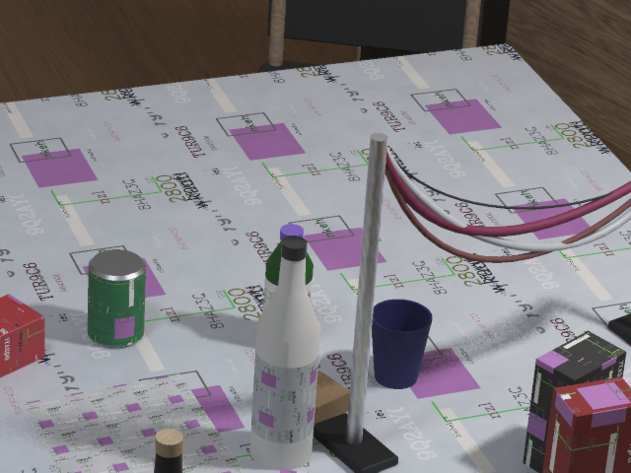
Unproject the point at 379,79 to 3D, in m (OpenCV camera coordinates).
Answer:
(0.101, -0.249, 3.938)

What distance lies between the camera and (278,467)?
9.922ft

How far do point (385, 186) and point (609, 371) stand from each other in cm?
72.6

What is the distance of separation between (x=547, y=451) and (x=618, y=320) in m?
0.420

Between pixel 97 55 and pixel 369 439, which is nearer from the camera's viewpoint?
pixel 369 439

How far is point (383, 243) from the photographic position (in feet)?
11.491

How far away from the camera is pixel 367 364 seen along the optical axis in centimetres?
300.0

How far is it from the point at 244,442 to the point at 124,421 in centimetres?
15.3

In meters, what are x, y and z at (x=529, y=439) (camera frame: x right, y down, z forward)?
(0.262, 0.248, 3.044)

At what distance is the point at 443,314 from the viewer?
3352mm

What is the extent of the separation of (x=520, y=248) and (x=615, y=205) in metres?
0.593

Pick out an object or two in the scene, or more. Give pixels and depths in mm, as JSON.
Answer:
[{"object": "bottle", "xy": [286, 368], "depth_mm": 2950}, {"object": "can", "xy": [116, 298], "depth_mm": 3190}]

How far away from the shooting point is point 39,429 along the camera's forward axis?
10.070 ft

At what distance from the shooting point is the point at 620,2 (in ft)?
18.307

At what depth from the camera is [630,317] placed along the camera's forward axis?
3.346 meters

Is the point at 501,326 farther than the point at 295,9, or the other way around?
the point at 295,9

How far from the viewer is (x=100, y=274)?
3183 mm

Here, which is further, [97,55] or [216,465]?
[97,55]
